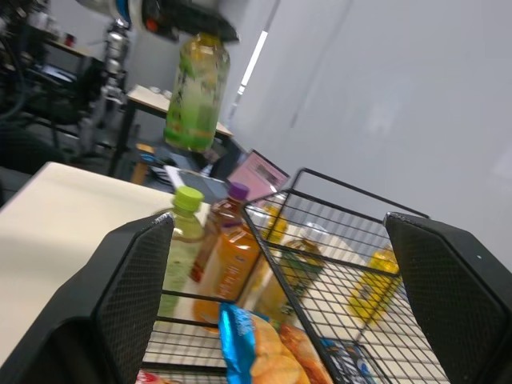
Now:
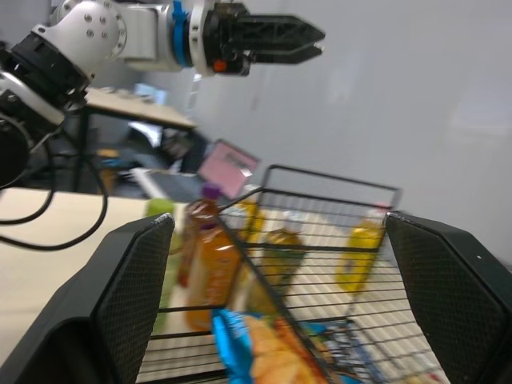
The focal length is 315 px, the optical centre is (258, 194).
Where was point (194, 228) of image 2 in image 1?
[217, 224]
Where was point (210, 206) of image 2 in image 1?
[234, 206]
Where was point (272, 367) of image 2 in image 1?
[272, 369]
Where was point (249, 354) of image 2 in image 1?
[251, 352]
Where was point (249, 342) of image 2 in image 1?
[253, 340]
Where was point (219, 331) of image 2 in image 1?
[225, 325]
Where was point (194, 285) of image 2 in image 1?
[207, 279]
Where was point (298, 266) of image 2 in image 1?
[313, 281]
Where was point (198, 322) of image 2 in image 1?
[205, 317]
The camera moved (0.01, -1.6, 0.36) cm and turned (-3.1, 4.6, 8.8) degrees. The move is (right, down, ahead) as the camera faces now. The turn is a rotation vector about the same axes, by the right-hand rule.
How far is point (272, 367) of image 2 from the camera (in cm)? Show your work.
Same point in image 1: (272, 369)
Lens distortion: small
Corrected for the turn = (272, 369) rotated by (3.1, -4.6, -8.8) degrees = (271, 345)
Shift in y = 345 - 367 = -22 px
Pixels from centre = 345 - 194 = 151 px
Depth = (focal length * move down - pixels from centre * move ahead) / shift = (315 * (-1.6) - 151 * 0.36) / (-22) = (-504 - 54.36) / (-22) = -558.36 / (-22) = 25.4 cm
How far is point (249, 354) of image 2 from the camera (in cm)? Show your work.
Same point in image 1: (251, 352)
Lens distortion: small
Corrected for the turn = (251, 352) rotated by (3.1, -4.6, -8.8) degrees = (249, 333)
Shift in y = 333 - 354 = -21 px
Pixels from centre = 333 - 194 = 139 px
Depth = (focal length * move down - pixels from centre * move ahead) / shift = (315 * (-1.6) - 139 * 0.36) / (-21) = (-504 - 50.04) / (-21) = -554.04 / (-21) = 26.4 cm
